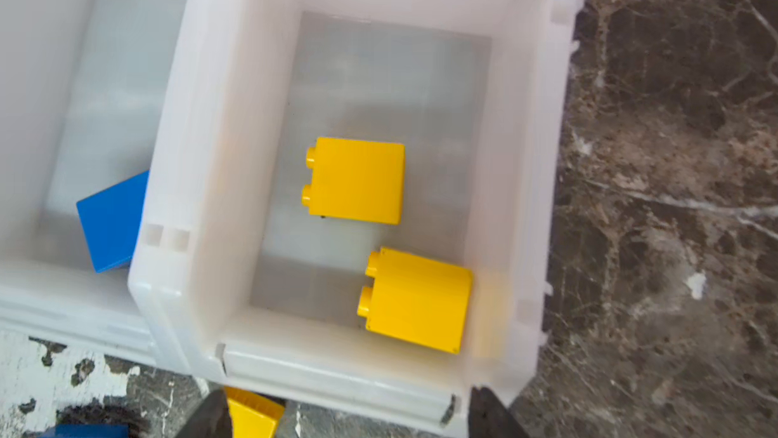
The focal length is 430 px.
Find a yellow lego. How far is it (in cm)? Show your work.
Pixel: (357, 170)
Endpoints: (313, 175), (402, 184)
Size in pixels = sqrt((402 - 313)^2 + (184 - 175)^2) = 89 px
Real size: about 3.8 cm
Distance = focal length * real size / size in pixels = 430 * 3.8 / 89 = 18.4 cm
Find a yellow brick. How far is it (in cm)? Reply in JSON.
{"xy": [255, 413], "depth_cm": 19.4}
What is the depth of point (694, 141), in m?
0.205
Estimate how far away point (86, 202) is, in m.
0.193
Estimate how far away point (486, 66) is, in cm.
21.6
